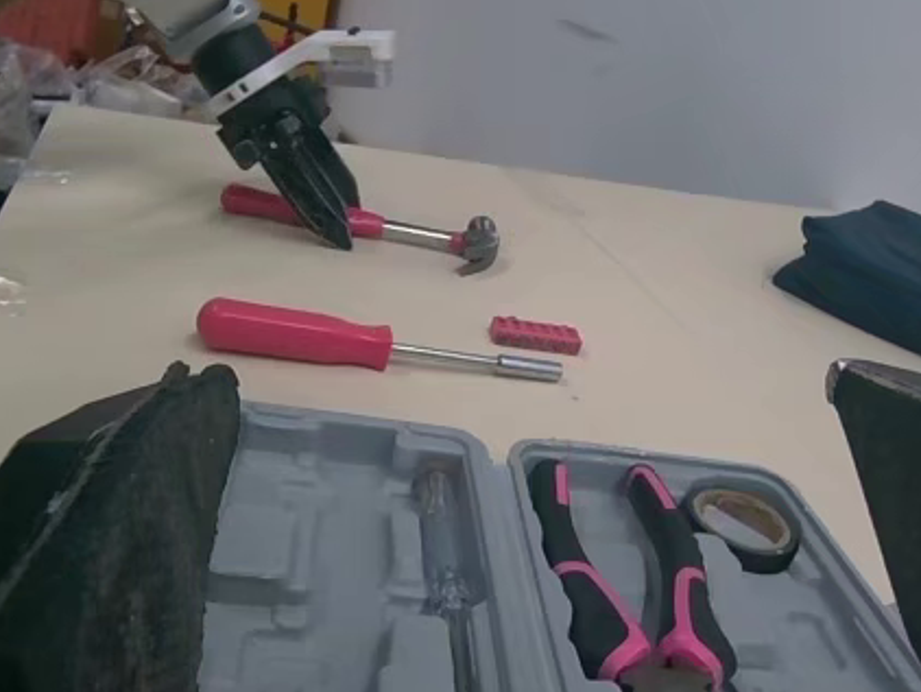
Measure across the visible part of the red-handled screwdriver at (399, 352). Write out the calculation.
Physical span: about 17.2 cm
Endpoints: (197, 320), (559, 378)
Span in pixels = sqrt((559 - 197)^2 + (378 - 320)^2) = 367 px
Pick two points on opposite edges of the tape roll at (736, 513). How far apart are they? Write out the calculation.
Physical span: about 4.3 cm
Endpoints: (707, 487), (789, 561)
Span in pixels = sqrt((789 - 707)^2 + (561 - 487)^2) = 110 px
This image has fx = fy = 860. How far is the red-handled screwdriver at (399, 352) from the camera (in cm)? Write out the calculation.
Depth = focal length * physical span / span in pixels = 860 * 17.2 / 367 = 40.3 cm
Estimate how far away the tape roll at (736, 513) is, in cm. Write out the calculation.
Depth = focal length * physical span / span in pixels = 860 * 4.3 / 110 = 33.6 cm
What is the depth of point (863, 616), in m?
0.286
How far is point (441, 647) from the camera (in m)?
0.231
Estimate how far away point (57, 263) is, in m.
0.415
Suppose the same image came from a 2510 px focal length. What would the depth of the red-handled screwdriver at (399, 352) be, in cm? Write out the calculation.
Depth = focal length * physical span / span in pixels = 2510 * 17.2 / 367 = 117.6 cm
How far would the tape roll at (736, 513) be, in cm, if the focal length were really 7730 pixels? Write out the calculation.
Depth = focal length * physical span / span in pixels = 7730 * 4.3 / 110 = 302.2 cm
